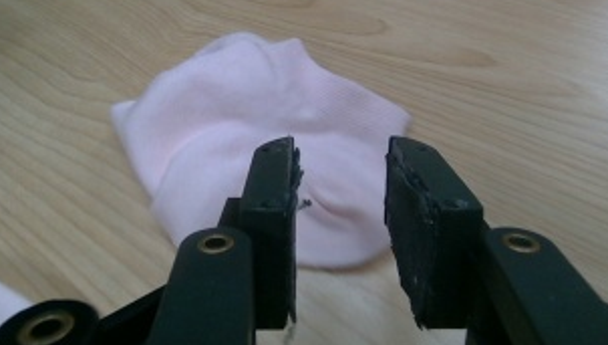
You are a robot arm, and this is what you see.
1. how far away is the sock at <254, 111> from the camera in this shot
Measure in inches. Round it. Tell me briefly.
7 inches from the camera.
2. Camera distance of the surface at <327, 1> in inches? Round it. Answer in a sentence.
The depth is 9 inches.
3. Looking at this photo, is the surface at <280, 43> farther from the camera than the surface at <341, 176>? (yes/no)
Yes.
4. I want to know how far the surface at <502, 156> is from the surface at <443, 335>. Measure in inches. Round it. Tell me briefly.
About 3 inches.
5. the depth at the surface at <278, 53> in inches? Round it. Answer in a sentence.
It's 7 inches away.
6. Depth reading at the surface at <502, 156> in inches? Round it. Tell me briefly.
Approximately 6 inches.
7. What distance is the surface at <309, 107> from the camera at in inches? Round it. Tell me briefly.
Depth: 7 inches.
